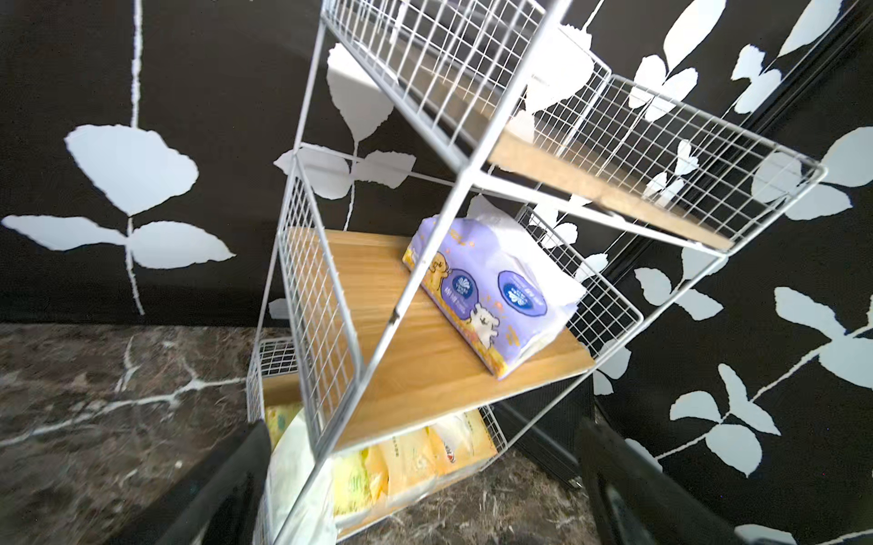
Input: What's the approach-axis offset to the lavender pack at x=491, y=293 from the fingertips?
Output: 13.7 centimetres.
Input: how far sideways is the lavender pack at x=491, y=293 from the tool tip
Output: 4.8 centimetres to the right.
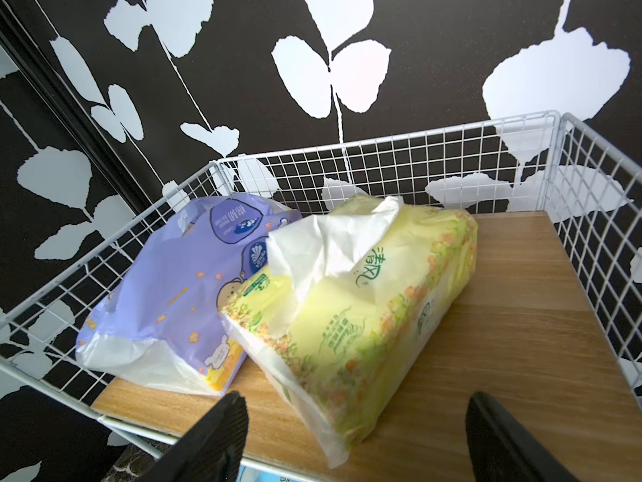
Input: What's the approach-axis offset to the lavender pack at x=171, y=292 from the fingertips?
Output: 5.0 centimetres.
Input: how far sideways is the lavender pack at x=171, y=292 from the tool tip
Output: 9.3 centimetres to the left.
